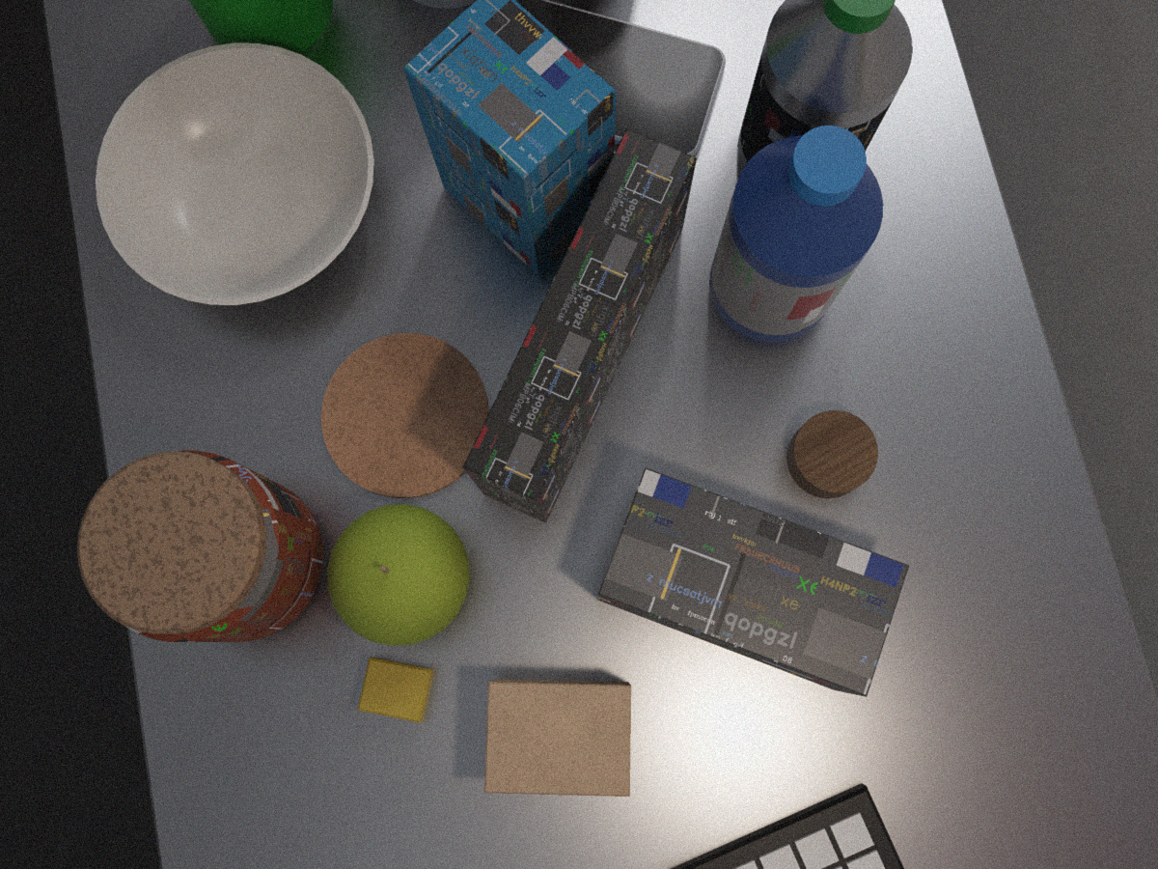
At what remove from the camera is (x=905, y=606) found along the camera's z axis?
0.577m

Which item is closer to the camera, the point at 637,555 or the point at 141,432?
the point at 637,555

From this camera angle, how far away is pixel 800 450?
0.570 meters

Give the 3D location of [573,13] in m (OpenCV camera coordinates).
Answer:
(-0.003, -0.242, 0.635)

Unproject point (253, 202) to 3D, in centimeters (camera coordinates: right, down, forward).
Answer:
(-18.3, -13.0, 62.1)

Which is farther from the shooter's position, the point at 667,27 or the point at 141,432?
the point at 667,27

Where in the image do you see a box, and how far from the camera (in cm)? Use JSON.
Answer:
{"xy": [583, 327], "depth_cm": 50.9}

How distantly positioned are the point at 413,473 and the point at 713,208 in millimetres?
223

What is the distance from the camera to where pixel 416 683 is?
560mm

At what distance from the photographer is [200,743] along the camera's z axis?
1.873 ft

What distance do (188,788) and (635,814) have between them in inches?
9.02

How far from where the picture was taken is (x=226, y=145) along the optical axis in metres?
0.627

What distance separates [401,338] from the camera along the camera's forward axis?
1.985 ft

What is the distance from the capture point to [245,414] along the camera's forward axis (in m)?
0.603

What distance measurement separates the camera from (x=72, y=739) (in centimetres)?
136.4

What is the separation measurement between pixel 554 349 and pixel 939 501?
0.230 meters

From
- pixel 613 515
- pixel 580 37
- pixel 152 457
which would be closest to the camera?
pixel 152 457

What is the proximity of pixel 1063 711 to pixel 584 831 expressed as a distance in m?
0.253
